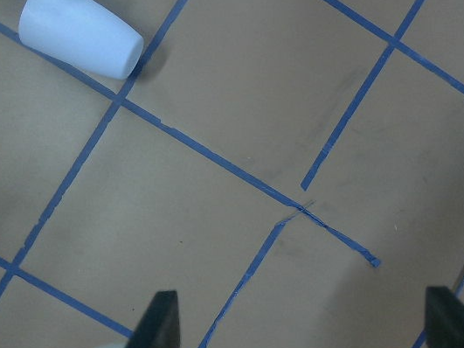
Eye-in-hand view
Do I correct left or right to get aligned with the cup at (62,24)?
left

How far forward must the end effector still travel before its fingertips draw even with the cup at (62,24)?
about 0.267 meters

